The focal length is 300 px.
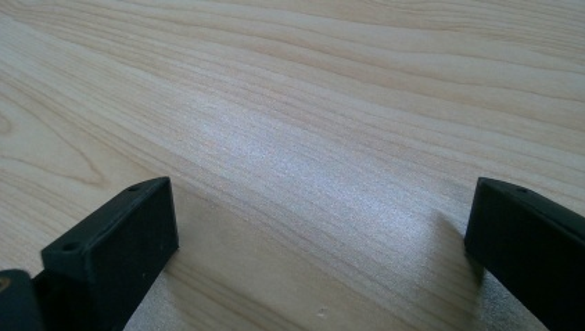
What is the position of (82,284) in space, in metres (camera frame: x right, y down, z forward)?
(-0.038, 0.022, 0.054)

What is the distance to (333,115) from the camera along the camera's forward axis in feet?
0.393

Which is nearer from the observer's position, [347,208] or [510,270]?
[510,270]

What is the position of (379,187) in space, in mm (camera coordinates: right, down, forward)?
(30, 8, 106)

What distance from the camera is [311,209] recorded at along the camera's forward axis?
0.334ft

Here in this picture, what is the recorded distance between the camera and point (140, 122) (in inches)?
4.67

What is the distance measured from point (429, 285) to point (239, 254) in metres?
0.059

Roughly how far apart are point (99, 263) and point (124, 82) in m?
0.097

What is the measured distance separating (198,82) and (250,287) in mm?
86

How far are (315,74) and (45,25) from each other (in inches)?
5.29

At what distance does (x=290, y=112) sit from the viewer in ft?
0.395

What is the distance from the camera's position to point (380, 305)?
0.290 ft

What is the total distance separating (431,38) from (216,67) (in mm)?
100

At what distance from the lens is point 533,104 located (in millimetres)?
122

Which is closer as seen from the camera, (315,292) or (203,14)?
(315,292)

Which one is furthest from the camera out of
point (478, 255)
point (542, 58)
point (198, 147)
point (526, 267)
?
point (542, 58)

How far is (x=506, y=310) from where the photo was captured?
0.088m

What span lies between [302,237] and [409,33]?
109 millimetres

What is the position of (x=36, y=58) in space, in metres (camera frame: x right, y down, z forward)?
(-0.116, -0.048, 0.135)

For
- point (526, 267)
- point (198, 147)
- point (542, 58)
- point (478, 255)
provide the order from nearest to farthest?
point (526, 267) → point (478, 255) → point (198, 147) → point (542, 58)

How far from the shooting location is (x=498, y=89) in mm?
126

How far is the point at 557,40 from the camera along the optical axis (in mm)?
138

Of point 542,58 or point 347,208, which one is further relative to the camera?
point 542,58
